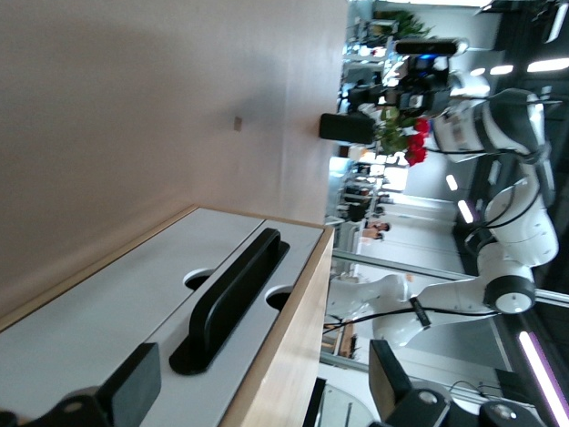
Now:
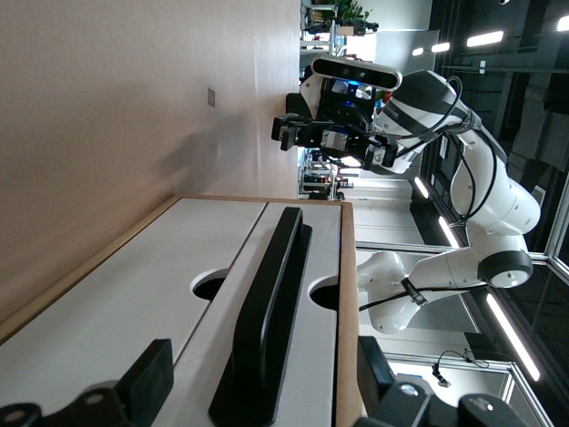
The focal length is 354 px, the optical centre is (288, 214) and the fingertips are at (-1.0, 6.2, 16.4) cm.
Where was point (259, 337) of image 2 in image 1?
[206, 318]
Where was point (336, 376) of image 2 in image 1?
[258, 352]
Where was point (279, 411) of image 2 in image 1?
[212, 365]
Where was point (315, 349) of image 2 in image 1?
[252, 334]
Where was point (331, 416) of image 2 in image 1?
[244, 375]
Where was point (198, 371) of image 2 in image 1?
[171, 334]
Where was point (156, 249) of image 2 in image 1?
[167, 248]
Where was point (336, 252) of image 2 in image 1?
[300, 268]
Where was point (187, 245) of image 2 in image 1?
[191, 247]
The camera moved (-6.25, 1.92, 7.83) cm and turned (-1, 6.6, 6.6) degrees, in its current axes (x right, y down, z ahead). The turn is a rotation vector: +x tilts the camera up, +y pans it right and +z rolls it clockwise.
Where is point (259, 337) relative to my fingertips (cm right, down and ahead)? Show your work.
In image 1: (206, 318)
Lens distortion: small
With the camera's turn undone = (206, 318) rotated by (1, -6.6, -6.6) degrees = (175, 326)
Shift in x = 175 − 259 = -84 px
Pixels from centre = 175 − 288 = -113 px
Depth = (focal length × move right − pixels from centre × move ahead) / shift = (354 × (-6.25) − (-113) × 7.83) / (-84) = (-2212.5 − (-884.79)) / (-84) = -1327.71 / (-84) = 15.8 cm
Right of the camera = (x − centre x) × depth / focal length = (259 − 288) × 15.8 / 354 = -1.3 cm
Down from the camera = (y − centre y) × depth / focal length = (337 − 214) × 15.8 / 354 = 5.5 cm
From the fingertips = (right, down, depth) − fingertips = (-1.3, 5.5, 15.8) − (-1.0, 6.2, 16.4) = (-0.3, -0.7, -0.6) cm
Would the fingertips close on that exact spot? yes
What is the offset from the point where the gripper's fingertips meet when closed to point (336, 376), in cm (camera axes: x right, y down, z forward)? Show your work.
In image 1: (258, 352)
Lens distortion: small
With the camera's turn undone = (258, 352) rotated by (1, -6.6, -6.6) degrees = (233, 352)
Shift in x = 233 − 336 = -103 px
Pixels from centre = 233 − 288 = -55 px
Depth = (focal length × move right − pixels from centre × move ahead) / shift = (354 × (-6.25) − (-55) × 7.83) / (-103) = (-2212.5 − (-430.65)) / (-103) = -1781.85 / (-103) = 17.3 cm
Right of the camera = (x − centre x) × depth / focal length = (336 − 288) × 17.3 / 354 = 2.3 cm
Down from the camera = (y − centre y) × depth / focal length = (376 − 214) × 17.3 / 354 = 7.9 cm
From the fingertips = (right, down, depth) − fingertips = (2.3, 7.9, 17.3) − (-1.0, 6.2, 16.4) = (3.3, 1.7, 0.9) cm
Would the fingertips close on that exact spot? no
